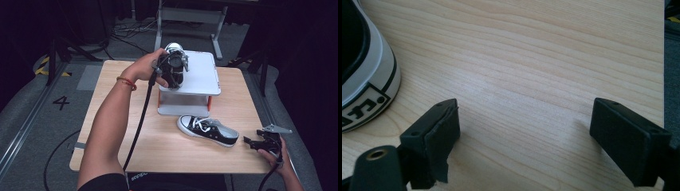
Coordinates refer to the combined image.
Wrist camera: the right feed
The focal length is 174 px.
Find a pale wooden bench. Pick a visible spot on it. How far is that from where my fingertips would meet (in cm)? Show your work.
Where the fingertips would meet: at (524, 108), depth ≈ 11.2 cm
Pale wooden bench: at (533, 60), depth ≈ 13.2 cm
Forward = object depth − fingertip depth = 13.2 − 11.2 = 2.0 cm
Right of the fingertips ≈ 0.9 cm
Down from the fingertips ≈ -3.6 cm
Total distance = √(forward² + right² + down²) = √(2.0² + 0.9² + (-3.6)²) = 4.2 cm
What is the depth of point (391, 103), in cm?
11.2
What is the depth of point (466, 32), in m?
0.146
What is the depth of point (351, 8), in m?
0.104
